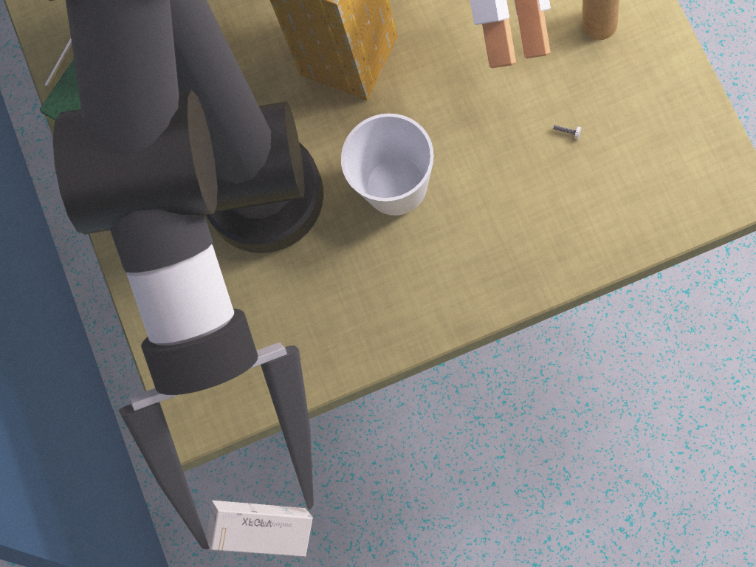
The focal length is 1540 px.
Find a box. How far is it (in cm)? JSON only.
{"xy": [258, 528], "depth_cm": 114.6}
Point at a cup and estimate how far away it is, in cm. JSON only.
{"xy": [388, 162], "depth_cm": 146.5}
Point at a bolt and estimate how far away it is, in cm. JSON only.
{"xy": [568, 131], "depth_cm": 144.9}
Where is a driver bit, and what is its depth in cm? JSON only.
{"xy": [58, 63], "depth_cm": 153.5}
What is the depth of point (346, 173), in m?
1.387
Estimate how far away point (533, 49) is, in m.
1.343
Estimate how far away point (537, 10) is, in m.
1.332
